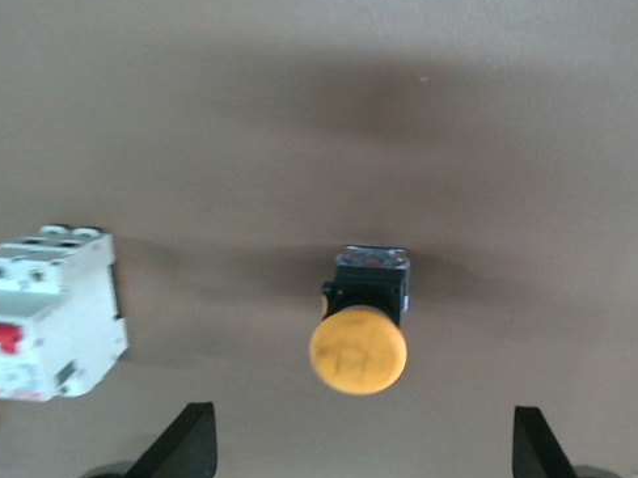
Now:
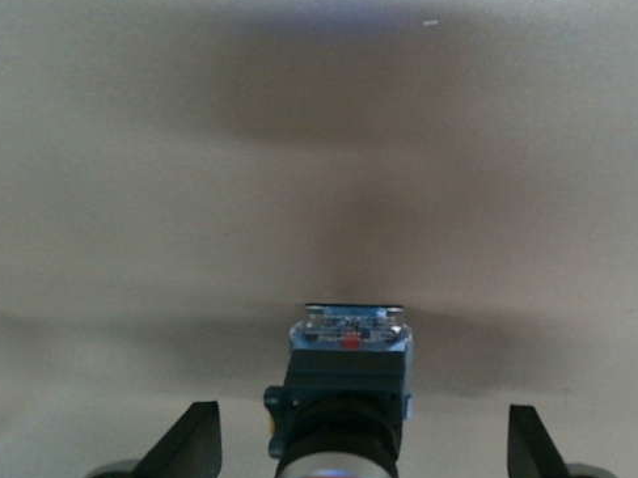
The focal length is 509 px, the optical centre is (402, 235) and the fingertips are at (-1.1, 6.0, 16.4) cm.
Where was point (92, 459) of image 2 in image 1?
[203, 348]
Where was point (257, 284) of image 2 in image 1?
[315, 232]
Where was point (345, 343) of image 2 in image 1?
[369, 264]
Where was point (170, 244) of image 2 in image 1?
[262, 203]
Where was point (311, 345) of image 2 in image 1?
[348, 264]
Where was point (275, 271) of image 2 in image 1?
[327, 223]
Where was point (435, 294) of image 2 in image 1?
[427, 242]
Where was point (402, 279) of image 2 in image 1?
[406, 231]
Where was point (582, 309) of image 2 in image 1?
[520, 255]
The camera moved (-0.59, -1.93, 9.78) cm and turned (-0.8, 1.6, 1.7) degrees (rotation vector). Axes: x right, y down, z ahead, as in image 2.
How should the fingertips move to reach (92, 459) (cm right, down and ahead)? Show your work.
Match in image 1: (203, 348)
Lens distortion: small
Without the rotation = (203, 348) rotated by (0.8, -1.6, -1.7) degrees = (190, 348)
Shift in y = 348 - 459 = -111 px
Pixels from centre = 348 - 235 = 113 px
Depth = (focal length · move down - pixels from centre · move ahead) / shift = (509 · (-1.93) - 113 · 9.78) / (-111) = (-982.37 - 1105.14) / (-111) = -2087.51 / (-111) = 18.8 cm
Right of the camera ≈ -11.6 cm
Down from the camera ≈ 8.4 cm
From the fingertips = (right, down, depth) - fingertips = (-11.6, 8.4, 18.8) - (-1.1, 6.0, 16.4) = (-10.5, 2.4, 2.4) cm
Between the fingers? no
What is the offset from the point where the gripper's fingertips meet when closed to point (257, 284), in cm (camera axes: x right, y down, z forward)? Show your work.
Match in image 1: (315, 232)
Lens distortion: small
Without the rotation = (315, 232) rotated by (0.8, -1.6, -1.7) degrees = (300, 228)
Shift in y = 228 - 284 = -56 px
Pixels from centre = 228 - 235 = -7 px
Depth = (focal length · move down - pixels from centre · move ahead) / shift = (509 · (-1.93) - (-7) · 9.78) / (-56) = (-982.37 - (-68.46)) / (-56) = -913.91 / (-56) = 16.3 cm
Right of the camera = (x - centre x) · depth / focal length = (257 - 402) · 16.3 / 509 = -4.6 cm
Down from the camera = (y - centre y) · depth / focal length = (284 - 235) · 16.3 / 509 = 1.6 cm
From the fingertips = (right, down, depth) - fingertips = (-4.6, 1.6, 16.3) - (-1.1, 6.0, 16.4) = (-3.5, -4.4, -0.1) cm
Between the fingers? no
